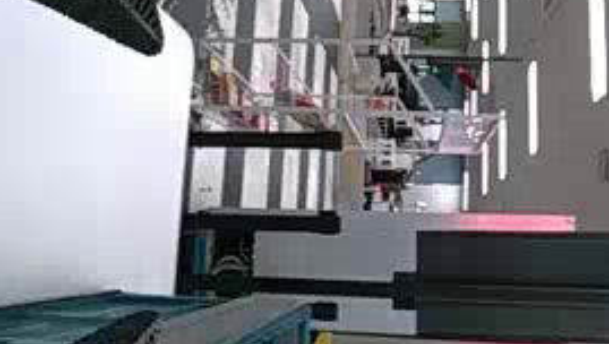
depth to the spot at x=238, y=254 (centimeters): 245
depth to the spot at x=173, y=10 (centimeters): 243
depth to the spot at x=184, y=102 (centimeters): 80
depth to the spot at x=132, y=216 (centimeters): 65
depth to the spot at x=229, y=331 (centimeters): 36
